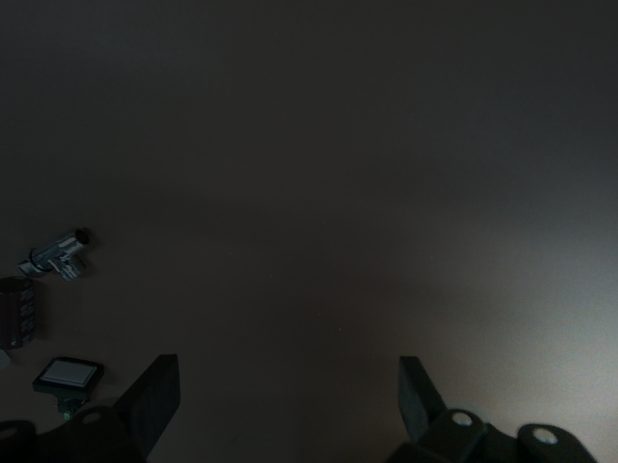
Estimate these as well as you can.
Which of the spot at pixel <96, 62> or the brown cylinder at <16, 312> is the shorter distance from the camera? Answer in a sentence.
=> Depth-wise, of the spot at pixel <96, 62> and the brown cylinder at <16, 312>, the nearer is the spot at pixel <96, 62>.
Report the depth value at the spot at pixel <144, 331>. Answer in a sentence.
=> The spot at pixel <144, 331> appears at a camera distance of 363 mm.
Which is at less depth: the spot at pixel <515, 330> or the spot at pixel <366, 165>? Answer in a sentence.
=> Comparing how far the spot at pixel <515, 330> and the spot at pixel <366, 165> are from the camera, the nearer is the spot at pixel <366, 165>.
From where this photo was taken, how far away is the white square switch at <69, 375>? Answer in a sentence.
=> From the lens, the white square switch at <69, 375> is about 354 mm away.
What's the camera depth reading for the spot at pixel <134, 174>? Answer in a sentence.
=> Measured from the camera, the spot at pixel <134, 174> is 314 mm away.
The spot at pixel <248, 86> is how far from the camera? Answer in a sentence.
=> The camera sees the spot at pixel <248, 86> at a depth of 293 mm.
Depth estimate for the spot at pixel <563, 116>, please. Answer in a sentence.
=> Looking through the camera, the spot at pixel <563, 116> is about 302 mm away.
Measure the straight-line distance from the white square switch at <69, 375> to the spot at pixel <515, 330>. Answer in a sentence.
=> The Euclidean distance from the white square switch at <69, 375> to the spot at pixel <515, 330> measures 434 mm.
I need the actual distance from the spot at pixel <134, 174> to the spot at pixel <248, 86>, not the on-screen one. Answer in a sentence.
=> Measured in 3D, the distance from the spot at pixel <134, 174> to the spot at pixel <248, 86> is 121 mm.
